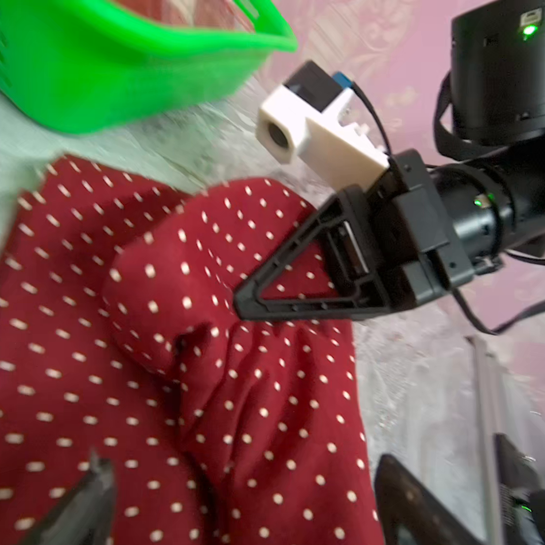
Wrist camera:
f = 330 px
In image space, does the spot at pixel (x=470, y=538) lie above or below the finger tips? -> Below
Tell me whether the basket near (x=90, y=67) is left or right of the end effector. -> Left
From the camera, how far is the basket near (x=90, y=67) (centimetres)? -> 18.0 centimetres
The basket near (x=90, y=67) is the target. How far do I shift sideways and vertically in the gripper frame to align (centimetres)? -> Left 8.6 centimetres, up 10.7 centimetres
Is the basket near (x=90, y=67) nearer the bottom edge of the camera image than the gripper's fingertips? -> No
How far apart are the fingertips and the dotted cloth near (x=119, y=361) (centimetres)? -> 9.6 centimetres
